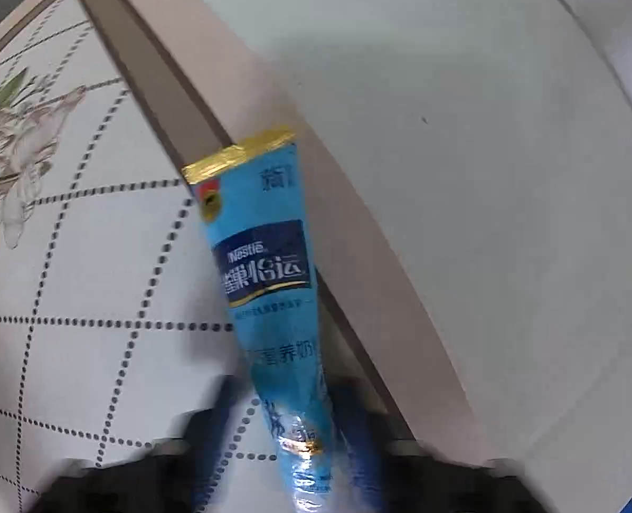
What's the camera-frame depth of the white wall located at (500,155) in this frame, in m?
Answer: The white wall located at (500,155) is at a depth of 0.132 meters.
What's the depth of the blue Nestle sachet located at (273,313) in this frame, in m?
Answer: The blue Nestle sachet located at (273,313) is at a depth of 0.097 meters.
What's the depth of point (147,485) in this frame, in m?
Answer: Point (147,485) is at a depth of 0.055 meters.
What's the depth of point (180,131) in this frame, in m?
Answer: Point (180,131) is at a depth of 0.119 meters.
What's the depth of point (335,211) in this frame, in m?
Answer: Point (335,211) is at a depth of 0.123 meters.
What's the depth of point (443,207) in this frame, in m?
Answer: Point (443,207) is at a depth of 0.128 meters.
